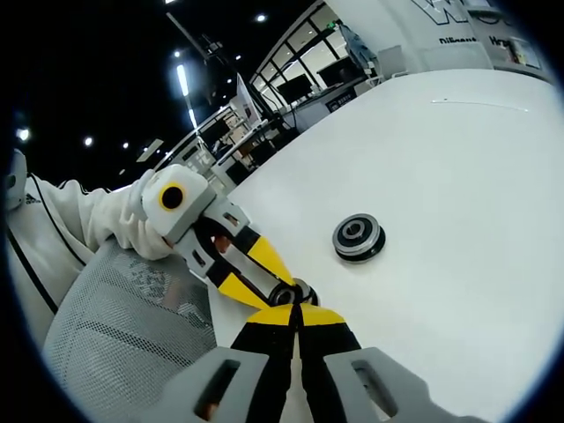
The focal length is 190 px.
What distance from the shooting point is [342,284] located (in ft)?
0.455

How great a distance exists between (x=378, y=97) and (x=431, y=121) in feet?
1.286

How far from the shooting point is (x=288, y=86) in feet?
7.207

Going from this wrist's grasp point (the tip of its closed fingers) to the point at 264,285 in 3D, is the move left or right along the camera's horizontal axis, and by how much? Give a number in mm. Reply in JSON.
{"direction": "left", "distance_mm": 32}

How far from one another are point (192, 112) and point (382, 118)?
196.70 inches

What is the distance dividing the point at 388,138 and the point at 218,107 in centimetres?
554.4

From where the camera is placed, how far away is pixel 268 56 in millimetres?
3306

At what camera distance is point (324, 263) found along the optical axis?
0.165 meters

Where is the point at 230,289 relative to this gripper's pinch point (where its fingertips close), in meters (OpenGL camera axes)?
(-0.053, 0.003, -0.012)

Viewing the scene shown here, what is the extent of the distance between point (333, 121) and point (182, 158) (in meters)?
5.080

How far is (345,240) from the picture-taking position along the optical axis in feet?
0.482

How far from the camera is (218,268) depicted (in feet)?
0.494

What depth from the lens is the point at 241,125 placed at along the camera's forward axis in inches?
153.79

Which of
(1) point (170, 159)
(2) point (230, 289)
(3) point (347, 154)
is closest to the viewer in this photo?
(2) point (230, 289)

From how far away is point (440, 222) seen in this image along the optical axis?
0.384 feet

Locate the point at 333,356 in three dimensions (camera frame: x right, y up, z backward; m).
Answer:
(0.015, -0.049, -0.050)

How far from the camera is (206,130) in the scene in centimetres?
315.6

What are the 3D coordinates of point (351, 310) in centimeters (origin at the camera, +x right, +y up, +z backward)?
(4.3, -6.8, -11.8)

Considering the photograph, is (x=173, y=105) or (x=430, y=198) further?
(x=173, y=105)

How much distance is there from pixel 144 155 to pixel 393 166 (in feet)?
18.439

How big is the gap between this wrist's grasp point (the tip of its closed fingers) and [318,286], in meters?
0.032

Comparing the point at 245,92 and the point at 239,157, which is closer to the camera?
the point at 245,92

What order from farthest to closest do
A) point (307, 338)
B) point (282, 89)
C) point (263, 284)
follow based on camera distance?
point (282, 89) → point (263, 284) → point (307, 338)

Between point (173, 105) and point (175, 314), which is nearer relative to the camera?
point (175, 314)

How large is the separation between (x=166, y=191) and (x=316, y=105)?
85.45 inches

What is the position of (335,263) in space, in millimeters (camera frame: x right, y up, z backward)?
(39, -42, -159)

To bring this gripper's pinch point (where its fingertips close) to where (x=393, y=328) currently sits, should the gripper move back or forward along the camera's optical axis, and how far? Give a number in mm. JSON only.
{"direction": "back", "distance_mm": 36}
